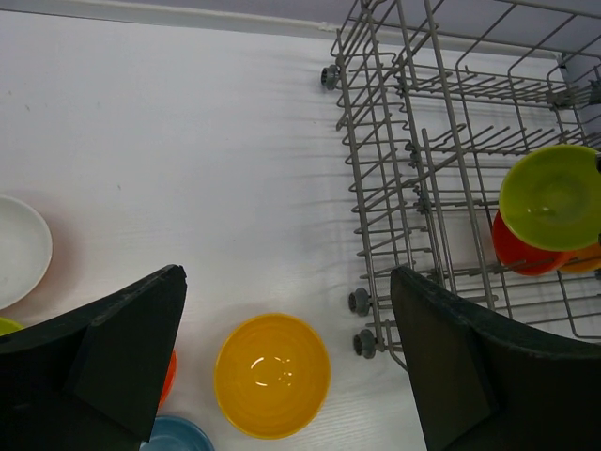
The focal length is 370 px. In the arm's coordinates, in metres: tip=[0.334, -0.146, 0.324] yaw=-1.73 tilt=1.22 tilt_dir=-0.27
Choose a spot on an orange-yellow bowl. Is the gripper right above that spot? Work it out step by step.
Orange-yellow bowl: at (271, 376)
Going straight down, the gripper lands at: (227, 324)
Offset right in the image: about 0.052 m
Offset up in the image: about -0.057 m
Image right, in the arm's axes = (cos(yaw), sin(yaw)) = (cos(-1.73), sin(-1.73)) = (-0.159, -0.987)
Image up, in the arm's axes = (-sin(yaw), cos(yaw)) = (0.987, -0.159)
Move = offset right * image right + offset up * image up = 0.052 * (-0.159, -0.987) + (-0.057) * (0.987, -0.159) = (-0.065, -0.042) m
Target = tip + move = (0.334, -0.146) + (-0.065, -0.042) = (0.269, -0.188) m
Length of the move = sqrt((-0.065)^2 + (-0.042)^2) = 0.077 m
Lined up (within 0.02 m)? 0.077 >= 0.02, so no
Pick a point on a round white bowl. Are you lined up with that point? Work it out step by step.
Round white bowl: at (14, 249)
Going straight down, the gripper lands at: (227, 324)
Offset right in the image: about -0.224 m
Offset up in the image: about 0.072 m
Image right, in the arm's axes = (cos(yaw), sin(yaw)) = (cos(-1.73), sin(-1.73)) = (-0.159, -0.987)
Image up, in the arm's axes = (-sin(yaw), cos(yaw)) = (0.987, -0.159)
Move = offset right * image right + offset up * image up = -0.224 * (-0.159, -0.987) + 0.072 * (0.987, -0.159) = (0.107, 0.210) m
Target = tip + move = (0.334, -0.146) + (0.107, 0.210) = (0.441, 0.064) m
Length of the move = sqrt(0.107^2 + 0.210^2) = 0.236 m
Lined up (within 0.02 m)? 0.236 >= 0.02, so no
